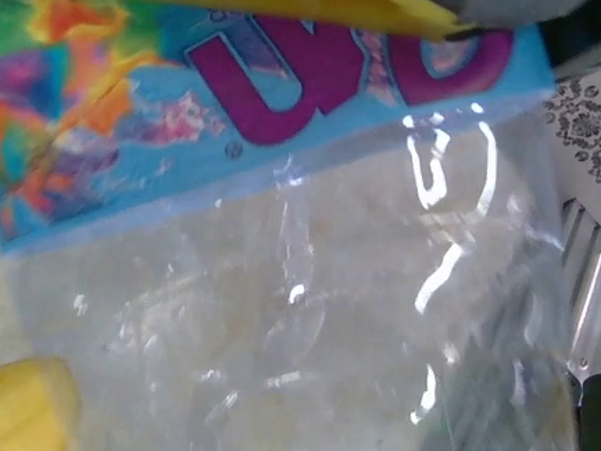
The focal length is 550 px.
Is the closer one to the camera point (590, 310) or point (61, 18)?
point (61, 18)

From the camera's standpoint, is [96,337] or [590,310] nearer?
[96,337]

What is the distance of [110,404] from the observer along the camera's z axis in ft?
1.069

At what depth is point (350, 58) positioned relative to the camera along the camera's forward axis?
0.074m

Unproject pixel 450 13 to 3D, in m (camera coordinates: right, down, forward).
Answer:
(0.017, -0.024, 0.060)

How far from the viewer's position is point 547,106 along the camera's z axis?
0.584 metres

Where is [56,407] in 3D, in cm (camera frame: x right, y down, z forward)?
(-4.0, 3.0, 9.5)

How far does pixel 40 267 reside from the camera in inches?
13.00

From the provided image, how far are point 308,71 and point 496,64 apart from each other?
2.6 cm

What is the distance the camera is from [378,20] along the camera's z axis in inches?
2.49

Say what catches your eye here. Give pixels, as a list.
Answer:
- clear bottle (324, 325)

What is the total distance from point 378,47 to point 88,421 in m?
0.307

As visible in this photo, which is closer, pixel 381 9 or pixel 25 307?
pixel 381 9

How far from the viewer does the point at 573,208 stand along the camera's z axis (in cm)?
63.0

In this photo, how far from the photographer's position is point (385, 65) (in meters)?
0.074

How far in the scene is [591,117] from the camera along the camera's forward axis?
22.17 inches
